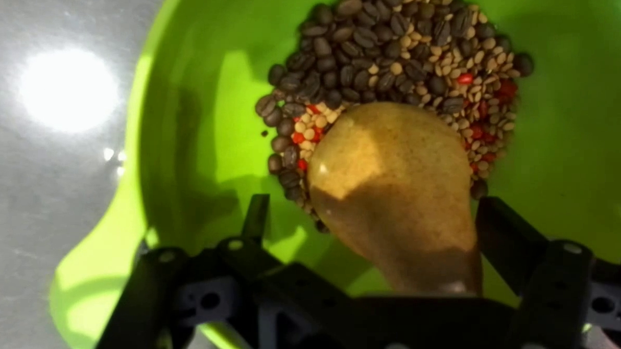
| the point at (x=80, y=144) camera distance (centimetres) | 18 |
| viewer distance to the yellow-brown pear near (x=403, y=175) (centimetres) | 15 |
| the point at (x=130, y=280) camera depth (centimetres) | 10 |
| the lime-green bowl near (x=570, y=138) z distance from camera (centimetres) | 18 |
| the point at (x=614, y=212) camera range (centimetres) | 16 |
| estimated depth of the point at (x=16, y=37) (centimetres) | 16 |
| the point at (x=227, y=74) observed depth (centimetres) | 16 |
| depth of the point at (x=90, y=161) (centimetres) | 18 |
